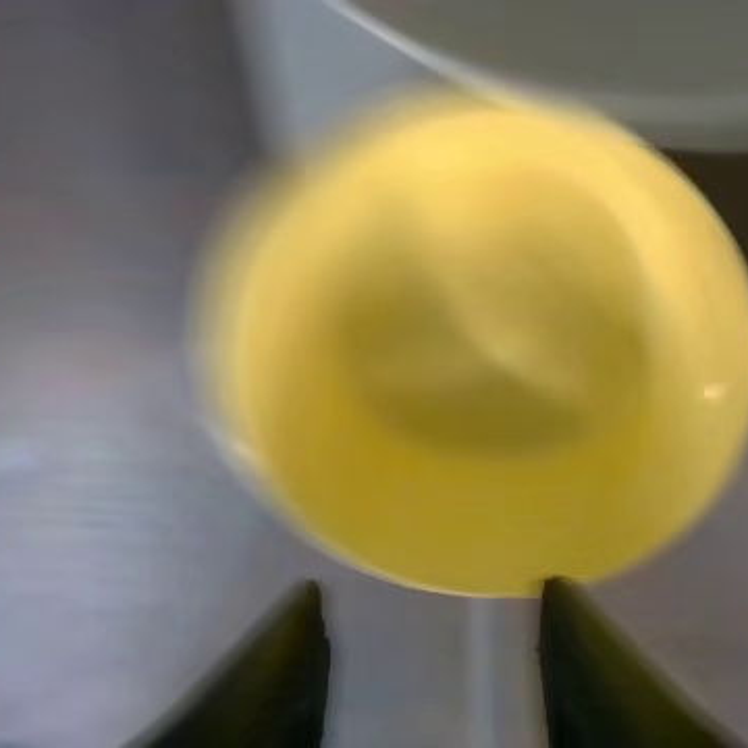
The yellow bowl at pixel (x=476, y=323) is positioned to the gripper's right.
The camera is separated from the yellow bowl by 195 mm.
